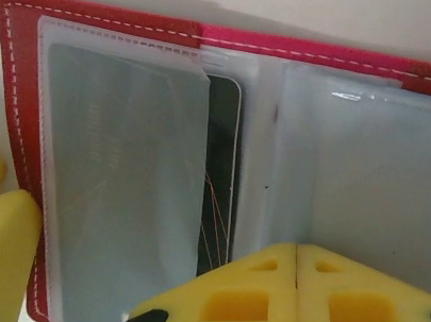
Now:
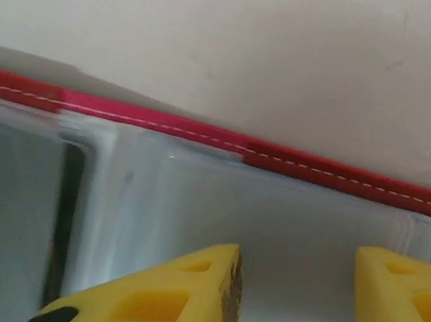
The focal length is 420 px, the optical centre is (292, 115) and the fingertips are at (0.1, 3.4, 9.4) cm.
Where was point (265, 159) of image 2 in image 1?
out of view
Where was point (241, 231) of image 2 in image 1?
[411, 175]
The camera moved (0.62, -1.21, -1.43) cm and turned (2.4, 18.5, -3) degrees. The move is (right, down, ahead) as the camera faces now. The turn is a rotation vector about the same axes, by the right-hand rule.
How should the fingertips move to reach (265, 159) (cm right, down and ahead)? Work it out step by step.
Same point in image 1: out of view, so can't triangulate
Depth by eye ≈ 9.7 cm
Right of the camera = (x - centre x) * depth / focal length = (265 - 292) * 9.7 / 420 = -0.6 cm
Down from the camera = (y - centre y) * depth / focal length = (159 - 115) * 9.7 / 420 = 1.0 cm
Offset = (right, down, depth) - fingertips = (-0.6, 1.0, 9.7) - (0.1, 3.4, 9.4) = (-0.7, -2.4, 0.3) cm
Between the fingers? no
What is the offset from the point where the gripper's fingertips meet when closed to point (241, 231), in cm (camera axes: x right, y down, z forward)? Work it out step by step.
Same point in image 1: (411, 175)
Lens distortion: small
With the camera's turn undone = (411, 175) rotated by (-2.4, -18.5, 3) degrees = (269, 193)
Parallax in y = 193 - 231 = -38 px
Pixels from centre = 193 - 115 = 78 px
Depth = (focal length * move down - pixels from centre * move ahead) / parallax = (420 * (-1.21) - 78 * (-1.43)) / (-38) = (-508.2 - (-111.54)) / (-38) = -396.66 / (-38) = 10.4 cm
Right of the camera = (x - centre x) * depth / focal length = (241 - 292) * 10.4 / 420 = -1.3 cm
Down from the camera = (y - centre y) * depth / focal length = (231 - 115) * 10.4 / 420 = 2.9 cm
Offset = (right, down, depth) - fingertips = (-1.3, 2.9, 10.4) - (0.1, 3.4, 9.4) = (-1.4, -0.5, 1.0) cm
Between the fingers? maybe
